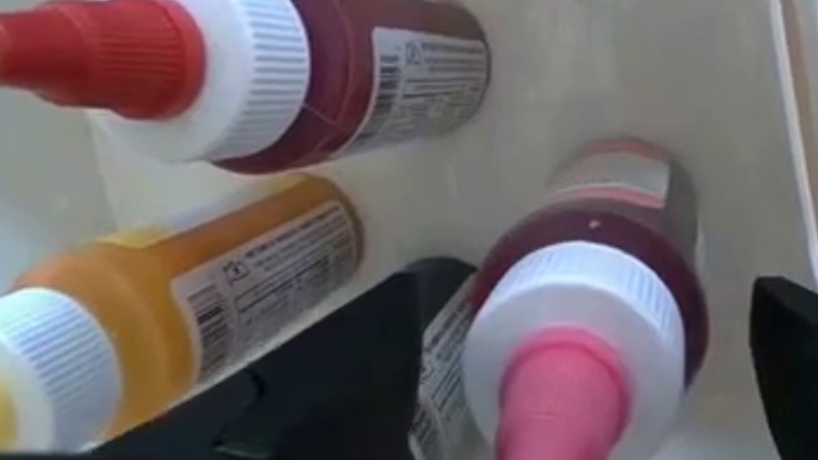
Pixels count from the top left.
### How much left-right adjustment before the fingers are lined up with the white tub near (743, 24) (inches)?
About 1.6 in to the right, I think.

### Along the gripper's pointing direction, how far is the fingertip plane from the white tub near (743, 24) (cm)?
7.7 cm in the pointing direction.

